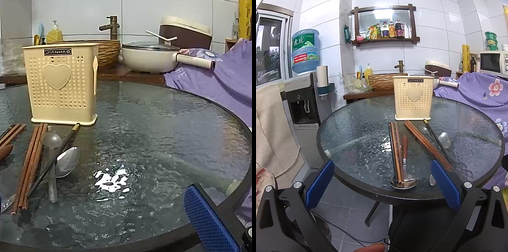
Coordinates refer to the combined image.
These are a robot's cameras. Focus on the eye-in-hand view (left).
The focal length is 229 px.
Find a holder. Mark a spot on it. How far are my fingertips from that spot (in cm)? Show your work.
Where the fingertips would meet: pixel (94, 184), depth: about 12.9 cm
Holder: pixel (62, 90), depth: about 43.1 cm
Forward = object depth - fingertip depth = 43.1 - 12.9 = 30.2 cm
Right of the fingertips: about -6.0 cm
Down from the fingertips: about -9.5 cm
Straight-line distance = sqrt(forward^2 + right^2 + down^2) = sqrt(30.2^2 + (-6.0)^2 + (-9.5)^2) = 32.2 cm
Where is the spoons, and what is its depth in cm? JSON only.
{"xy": [66, 163], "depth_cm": 29.1}
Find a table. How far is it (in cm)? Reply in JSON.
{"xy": [168, 131], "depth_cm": 42.0}
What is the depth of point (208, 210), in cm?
8.2
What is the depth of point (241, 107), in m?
0.732
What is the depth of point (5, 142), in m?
0.364
